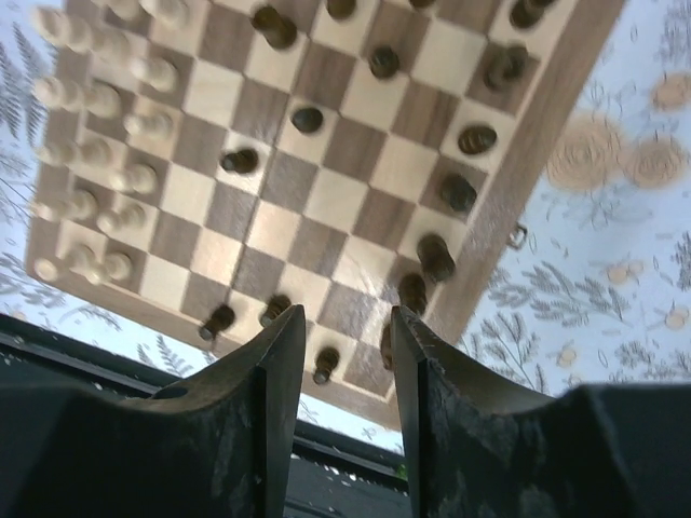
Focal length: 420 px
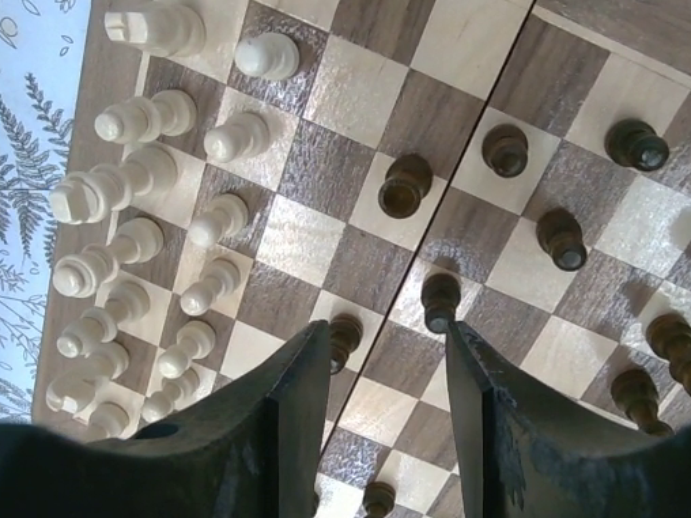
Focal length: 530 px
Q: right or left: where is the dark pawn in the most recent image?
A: right
